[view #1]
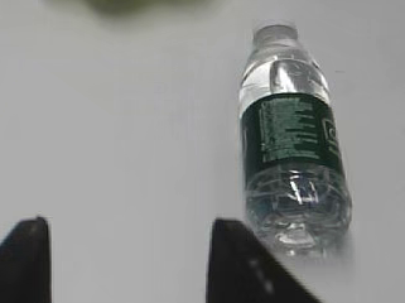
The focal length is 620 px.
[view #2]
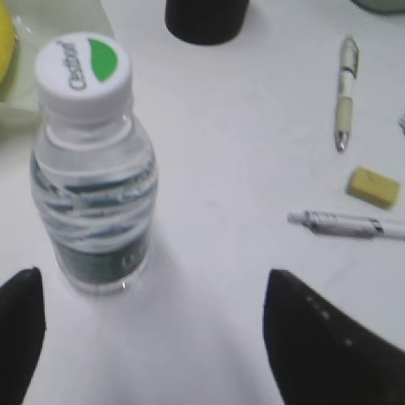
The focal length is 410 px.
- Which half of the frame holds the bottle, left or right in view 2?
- Left.
